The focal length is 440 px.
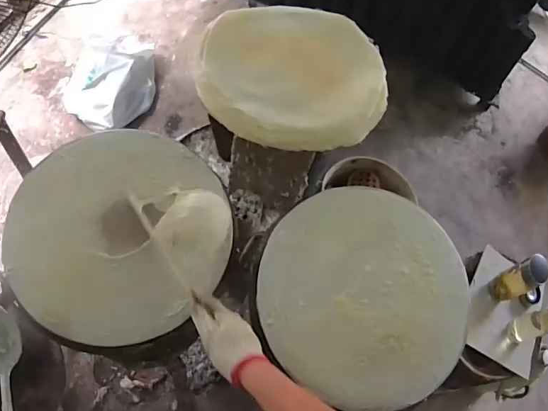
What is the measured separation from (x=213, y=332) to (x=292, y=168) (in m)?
0.540

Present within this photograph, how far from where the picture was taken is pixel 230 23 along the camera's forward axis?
0.834 metres

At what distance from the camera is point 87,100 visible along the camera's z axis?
1.634 meters

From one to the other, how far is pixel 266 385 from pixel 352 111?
0.498m

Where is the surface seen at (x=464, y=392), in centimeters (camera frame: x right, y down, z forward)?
(76.3, 70.5, 146.1)

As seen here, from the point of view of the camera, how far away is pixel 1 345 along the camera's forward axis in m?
0.445

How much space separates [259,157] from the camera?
984 mm

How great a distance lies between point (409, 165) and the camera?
1856mm

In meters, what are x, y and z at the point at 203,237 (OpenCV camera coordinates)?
(-0.114, 0.052, 0.696)

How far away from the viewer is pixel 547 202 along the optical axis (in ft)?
6.809

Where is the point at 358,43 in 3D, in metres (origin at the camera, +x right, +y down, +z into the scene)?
(0.183, -0.335, 0.855)

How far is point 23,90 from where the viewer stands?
1755 mm

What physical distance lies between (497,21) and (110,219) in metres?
1.947

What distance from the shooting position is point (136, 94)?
172.5 centimetres

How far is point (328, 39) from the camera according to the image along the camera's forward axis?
82.4 centimetres

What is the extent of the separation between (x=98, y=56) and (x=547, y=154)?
2.470 m
